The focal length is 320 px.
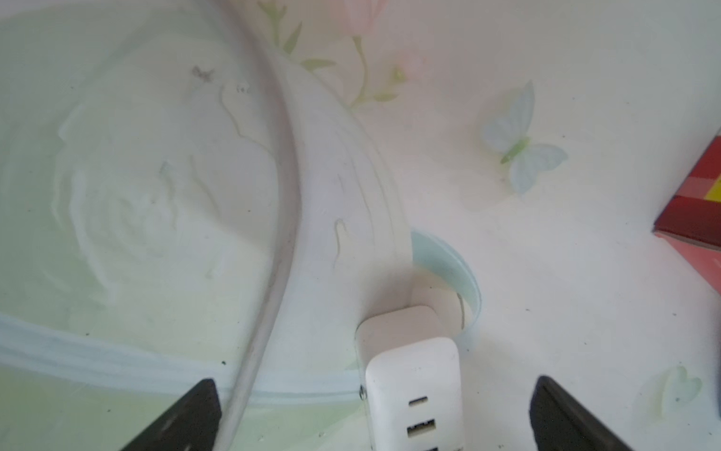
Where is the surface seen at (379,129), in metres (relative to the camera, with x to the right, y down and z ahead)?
(0.008, -0.037, 0.131)

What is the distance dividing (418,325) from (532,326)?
71 mm

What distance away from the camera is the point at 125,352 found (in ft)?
0.443

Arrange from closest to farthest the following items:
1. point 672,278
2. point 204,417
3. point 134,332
point 204,417 < point 134,332 < point 672,278

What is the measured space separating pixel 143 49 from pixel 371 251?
0.108 meters

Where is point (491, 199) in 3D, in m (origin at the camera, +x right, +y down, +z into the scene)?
(0.061, -0.012, 0.145)

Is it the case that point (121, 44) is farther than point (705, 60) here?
No

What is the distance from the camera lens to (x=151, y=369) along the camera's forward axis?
0.138 metres

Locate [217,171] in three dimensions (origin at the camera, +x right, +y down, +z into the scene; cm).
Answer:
(-5.4, -1.9, 12.5)

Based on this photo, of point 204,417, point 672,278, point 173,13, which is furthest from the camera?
point 672,278

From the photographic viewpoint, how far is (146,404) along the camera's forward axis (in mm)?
141

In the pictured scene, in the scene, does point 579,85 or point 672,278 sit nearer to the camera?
point 579,85

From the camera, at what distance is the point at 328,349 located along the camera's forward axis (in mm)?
149

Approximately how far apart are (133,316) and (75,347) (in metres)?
0.024

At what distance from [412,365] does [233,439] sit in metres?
0.090

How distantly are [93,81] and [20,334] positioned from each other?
0.305 feet

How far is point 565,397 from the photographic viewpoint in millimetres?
82

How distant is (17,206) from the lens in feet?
0.388

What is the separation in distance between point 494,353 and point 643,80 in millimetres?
146

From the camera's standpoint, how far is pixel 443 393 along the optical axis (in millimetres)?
136

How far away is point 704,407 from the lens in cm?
20.3

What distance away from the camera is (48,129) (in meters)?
0.115

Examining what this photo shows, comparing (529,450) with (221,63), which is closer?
(221,63)
